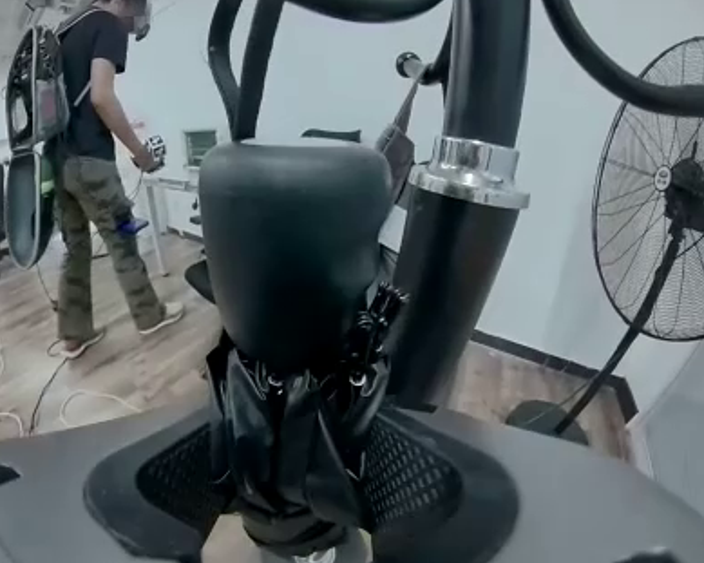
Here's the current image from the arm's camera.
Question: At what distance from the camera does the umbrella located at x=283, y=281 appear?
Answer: Approximately 2.8 in.

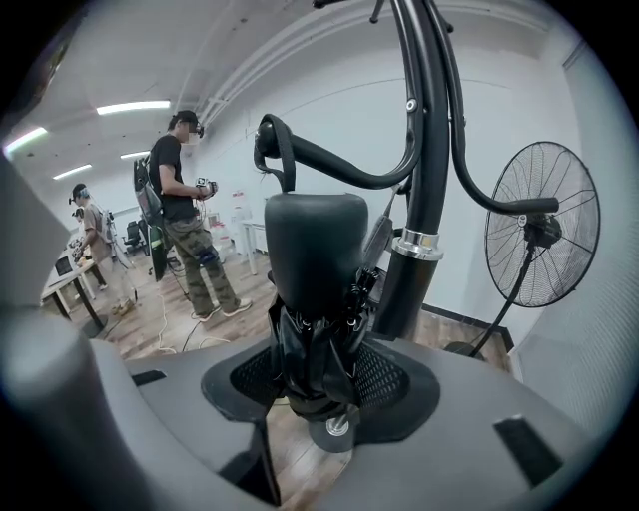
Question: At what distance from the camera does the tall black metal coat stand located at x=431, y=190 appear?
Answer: Approximately 4.1 in.

